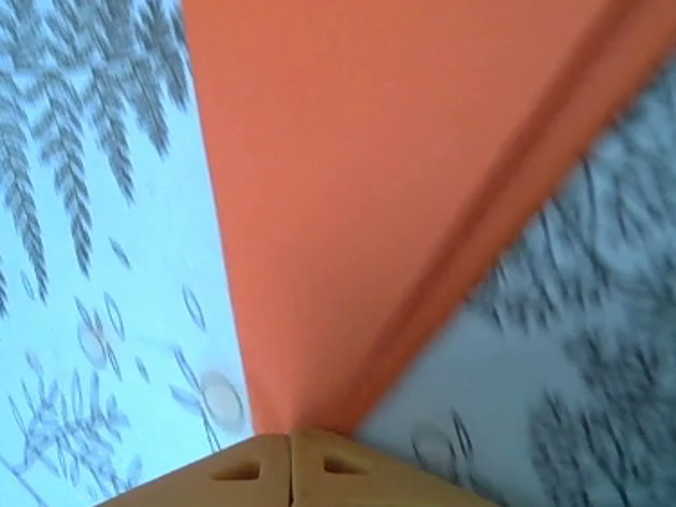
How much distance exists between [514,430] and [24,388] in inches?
4.41

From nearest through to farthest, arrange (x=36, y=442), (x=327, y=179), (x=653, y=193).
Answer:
(x=653, y=193) < (x=327, y=179) < (x=36, y=442)

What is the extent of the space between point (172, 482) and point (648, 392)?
0.049 meters

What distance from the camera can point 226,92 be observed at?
0.089 metres

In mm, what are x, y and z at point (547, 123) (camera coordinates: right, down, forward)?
(19, -12, 65)

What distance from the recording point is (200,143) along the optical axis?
95mm

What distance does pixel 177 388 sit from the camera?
0.112 meters

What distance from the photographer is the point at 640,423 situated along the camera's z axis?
6.7cm

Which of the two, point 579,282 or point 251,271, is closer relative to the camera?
point 579,282

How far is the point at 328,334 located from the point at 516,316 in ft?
0.084

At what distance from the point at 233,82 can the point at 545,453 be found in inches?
2.19

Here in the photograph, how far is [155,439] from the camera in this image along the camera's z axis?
119 mm

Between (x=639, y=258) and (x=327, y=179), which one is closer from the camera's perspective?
(x=639, y=258)

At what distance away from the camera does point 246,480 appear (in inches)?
3.07

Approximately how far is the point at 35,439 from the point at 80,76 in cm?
8.3

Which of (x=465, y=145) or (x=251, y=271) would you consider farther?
(x=251, y=271)

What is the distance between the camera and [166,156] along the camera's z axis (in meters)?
0.100

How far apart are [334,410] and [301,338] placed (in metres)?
0.010

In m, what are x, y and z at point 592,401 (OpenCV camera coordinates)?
(0.024, 0.014, 0.069)

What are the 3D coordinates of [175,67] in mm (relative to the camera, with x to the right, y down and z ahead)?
(-22, -25, 94)

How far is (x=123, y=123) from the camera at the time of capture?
10.5 centimetres

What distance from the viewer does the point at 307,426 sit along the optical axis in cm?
9.2

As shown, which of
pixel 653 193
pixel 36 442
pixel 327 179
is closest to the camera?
pixel 653 193
